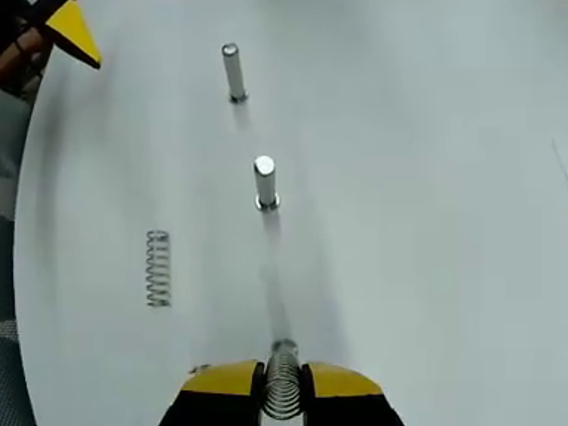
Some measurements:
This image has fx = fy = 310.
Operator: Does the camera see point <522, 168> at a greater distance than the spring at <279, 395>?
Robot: Yes.
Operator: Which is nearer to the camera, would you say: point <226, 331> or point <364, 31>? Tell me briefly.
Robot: Closer: point <226, 331>
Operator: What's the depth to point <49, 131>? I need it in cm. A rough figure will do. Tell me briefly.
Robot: It's 25cm away.
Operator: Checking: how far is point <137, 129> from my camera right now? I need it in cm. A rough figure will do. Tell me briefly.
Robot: Somewhere near 24cm.
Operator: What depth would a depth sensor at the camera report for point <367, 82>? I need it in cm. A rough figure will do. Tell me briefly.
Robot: Point <367, 82> sits about 26cm away.
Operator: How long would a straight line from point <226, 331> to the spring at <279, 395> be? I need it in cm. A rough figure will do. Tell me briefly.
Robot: It comes to 10cm.
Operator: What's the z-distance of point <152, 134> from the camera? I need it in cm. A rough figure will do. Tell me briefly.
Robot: Looks like 24cm.
